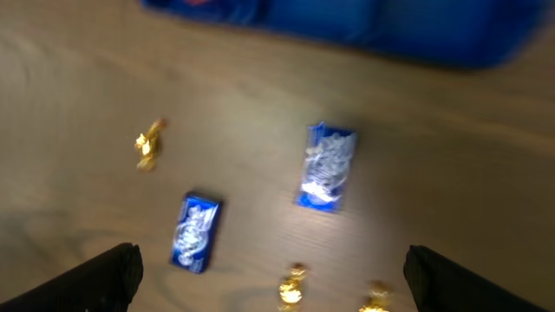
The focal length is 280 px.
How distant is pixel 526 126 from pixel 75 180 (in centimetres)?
46.8

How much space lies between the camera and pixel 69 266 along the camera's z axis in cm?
34.6

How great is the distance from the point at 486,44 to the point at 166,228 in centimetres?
33.9

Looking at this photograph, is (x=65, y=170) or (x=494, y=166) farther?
(x=65, y=170)

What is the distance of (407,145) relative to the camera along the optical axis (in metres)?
0.262

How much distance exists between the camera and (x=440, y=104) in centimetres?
25.4

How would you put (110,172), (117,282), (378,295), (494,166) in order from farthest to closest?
(110,172), (378,295), (494,166), (117,282)

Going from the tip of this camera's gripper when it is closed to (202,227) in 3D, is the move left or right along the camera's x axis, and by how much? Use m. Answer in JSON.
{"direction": "left", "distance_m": 0.077}

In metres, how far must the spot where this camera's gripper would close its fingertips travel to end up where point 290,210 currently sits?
0.190

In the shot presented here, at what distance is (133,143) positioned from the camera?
0.319 m

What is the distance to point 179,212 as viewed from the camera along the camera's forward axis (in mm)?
312

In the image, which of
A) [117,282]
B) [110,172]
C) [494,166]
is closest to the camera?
[117,282]

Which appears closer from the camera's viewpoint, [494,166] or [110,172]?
[494,166]

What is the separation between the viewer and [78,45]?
1.071 feet

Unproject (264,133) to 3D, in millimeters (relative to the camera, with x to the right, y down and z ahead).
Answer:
(-11, -25, 288)

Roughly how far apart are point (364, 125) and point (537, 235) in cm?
17.5

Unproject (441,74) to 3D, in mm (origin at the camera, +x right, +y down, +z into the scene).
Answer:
(149, -75, 253)

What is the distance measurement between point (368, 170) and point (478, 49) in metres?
0.127

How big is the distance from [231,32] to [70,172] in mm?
253

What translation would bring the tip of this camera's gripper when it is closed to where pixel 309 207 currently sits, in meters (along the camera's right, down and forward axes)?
(0.030, 0.014, 0.160)

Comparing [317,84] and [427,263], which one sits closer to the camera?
[427,263]

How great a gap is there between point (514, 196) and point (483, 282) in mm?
236

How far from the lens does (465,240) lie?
0.256 metres

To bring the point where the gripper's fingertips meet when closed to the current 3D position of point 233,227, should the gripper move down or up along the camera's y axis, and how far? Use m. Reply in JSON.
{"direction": "down", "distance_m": 0.042}

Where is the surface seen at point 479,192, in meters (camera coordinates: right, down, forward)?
(0.182, 0.030, 0.252)

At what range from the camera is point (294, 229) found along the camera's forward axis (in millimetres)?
288

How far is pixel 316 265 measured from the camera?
0.285 m
